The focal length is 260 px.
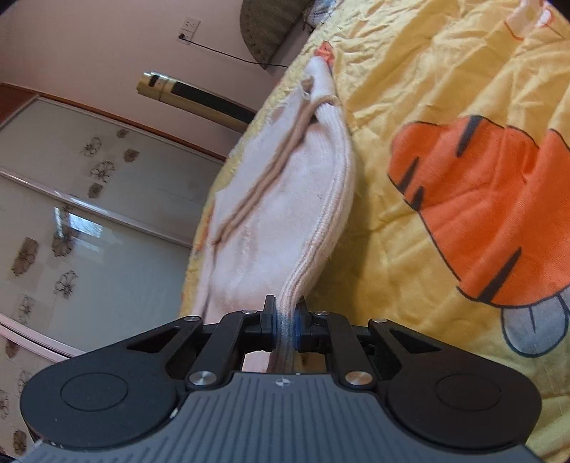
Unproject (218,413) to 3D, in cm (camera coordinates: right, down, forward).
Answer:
(-1.3, 3.6, 4.5)

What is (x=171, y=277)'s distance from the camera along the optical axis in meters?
1.188

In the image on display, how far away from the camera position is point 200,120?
1.585m

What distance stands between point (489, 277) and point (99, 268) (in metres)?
1.295

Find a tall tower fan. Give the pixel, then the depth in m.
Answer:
(199, 95), 1.029 m

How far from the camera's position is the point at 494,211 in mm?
102

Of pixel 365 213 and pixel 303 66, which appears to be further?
pixel 303 66

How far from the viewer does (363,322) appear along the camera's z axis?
0.165 meters

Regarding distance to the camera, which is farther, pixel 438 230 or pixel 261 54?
pixel 261 54

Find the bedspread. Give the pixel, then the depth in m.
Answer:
[445, 107], 0.138 m

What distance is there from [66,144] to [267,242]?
1.626m

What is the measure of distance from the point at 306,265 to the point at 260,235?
23.9 centimetres

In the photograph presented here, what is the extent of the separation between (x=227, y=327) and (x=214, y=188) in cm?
97.8

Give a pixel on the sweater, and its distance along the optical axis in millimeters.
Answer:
(285, 199), 333 millimeters

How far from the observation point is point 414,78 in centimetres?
18.6

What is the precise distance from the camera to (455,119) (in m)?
0.135

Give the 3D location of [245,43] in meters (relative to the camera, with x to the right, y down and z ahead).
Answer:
(-0.195, -1.086, 1.183)

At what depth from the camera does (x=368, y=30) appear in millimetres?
287

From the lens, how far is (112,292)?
3.230ft

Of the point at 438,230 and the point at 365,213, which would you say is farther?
the point at 365,213
